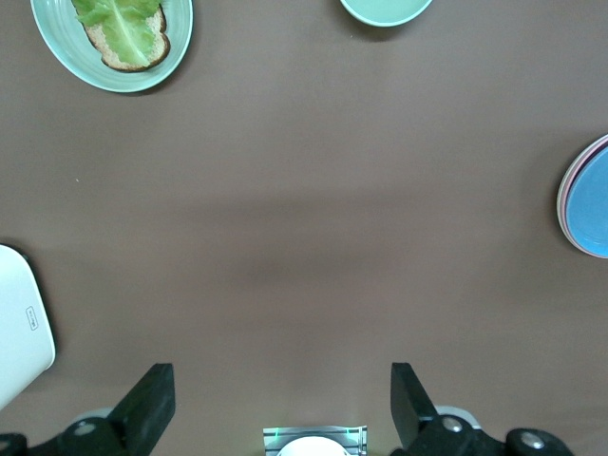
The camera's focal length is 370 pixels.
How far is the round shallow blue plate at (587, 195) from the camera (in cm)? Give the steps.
Physical size ≈ 13.6 cm
Opposite edges: (586, 164), (586, 252)
Size in the image = 252 - 164 = 88 px
Depth = focal length · physical size / size in the image = 370 · 13.6 / 88 = 57.2 cm
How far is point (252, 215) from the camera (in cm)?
56.2
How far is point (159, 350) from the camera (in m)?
0.63
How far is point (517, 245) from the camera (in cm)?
58.2
